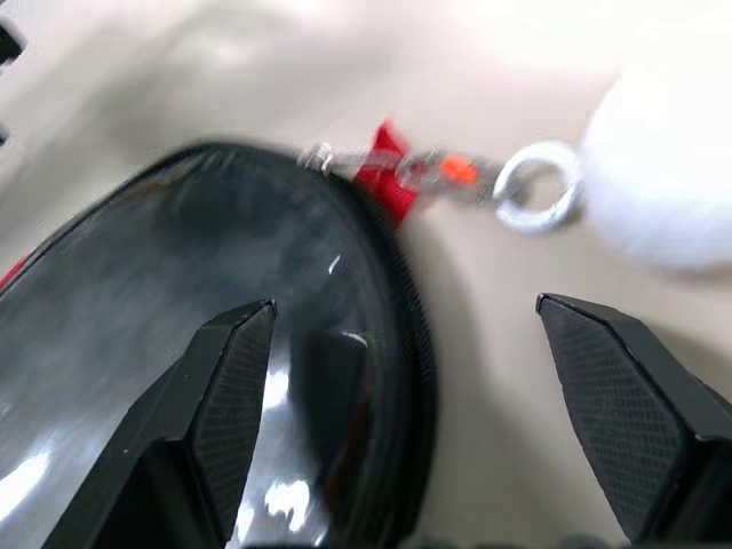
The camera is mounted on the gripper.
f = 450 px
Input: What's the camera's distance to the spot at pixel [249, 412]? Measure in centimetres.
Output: About 8.0 centimetres from the camera.
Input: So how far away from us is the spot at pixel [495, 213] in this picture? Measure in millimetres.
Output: Roughly 125 millimetres from the viewpoint.
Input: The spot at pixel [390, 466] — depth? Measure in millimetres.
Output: Somewhere near 90 millimetres.
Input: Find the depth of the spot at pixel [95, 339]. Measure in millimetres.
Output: I'd estimate 144 millimetres.
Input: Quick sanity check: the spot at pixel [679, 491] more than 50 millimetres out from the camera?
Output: yes
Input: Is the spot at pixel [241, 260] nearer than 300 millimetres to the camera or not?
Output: yes
